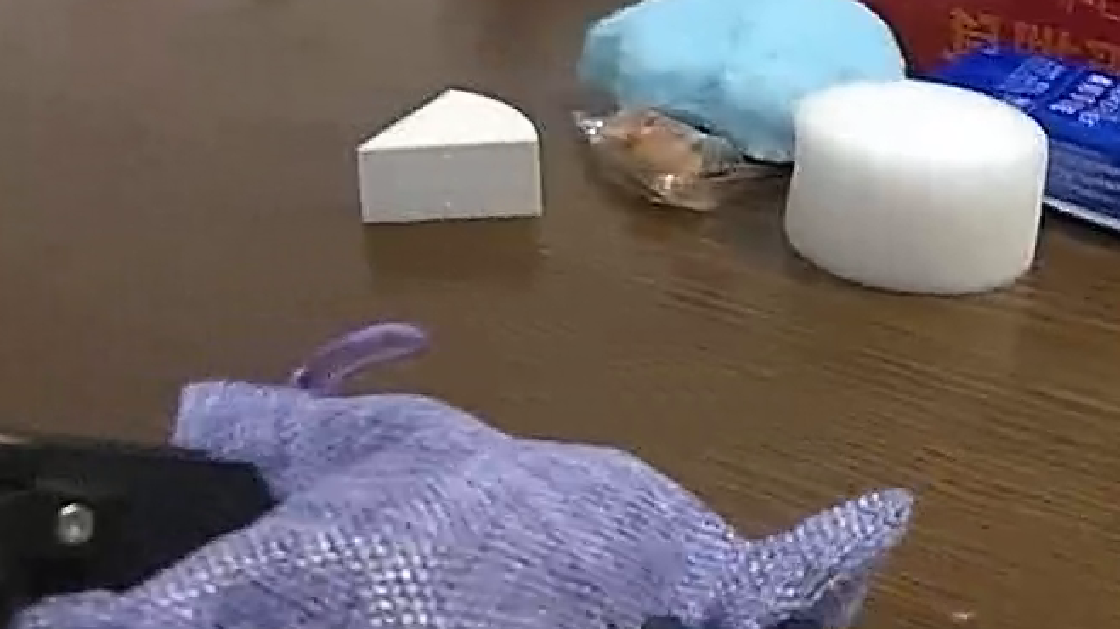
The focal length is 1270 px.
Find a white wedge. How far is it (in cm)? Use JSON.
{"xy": [451, 155], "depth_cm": 29.0}
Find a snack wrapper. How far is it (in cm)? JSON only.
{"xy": [661, 150], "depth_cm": 30.8}
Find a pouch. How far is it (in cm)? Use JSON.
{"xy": [418, 573], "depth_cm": 13.0}
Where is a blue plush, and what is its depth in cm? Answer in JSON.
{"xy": [738, 55], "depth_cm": 32.4}
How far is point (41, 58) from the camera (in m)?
0.41
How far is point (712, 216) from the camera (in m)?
0.31
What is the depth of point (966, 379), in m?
0.25
